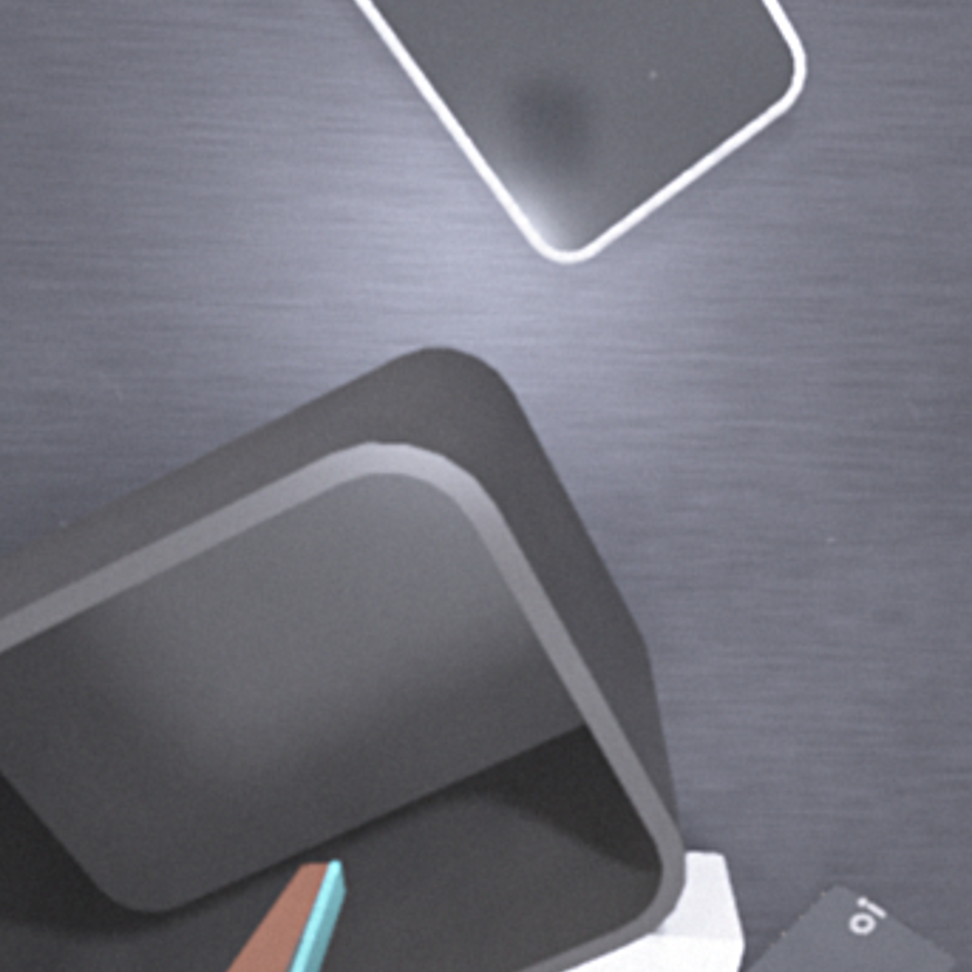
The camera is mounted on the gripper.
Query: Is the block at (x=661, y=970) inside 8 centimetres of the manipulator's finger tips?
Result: no
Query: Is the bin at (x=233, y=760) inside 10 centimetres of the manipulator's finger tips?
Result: no
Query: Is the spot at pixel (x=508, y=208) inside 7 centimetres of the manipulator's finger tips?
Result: no
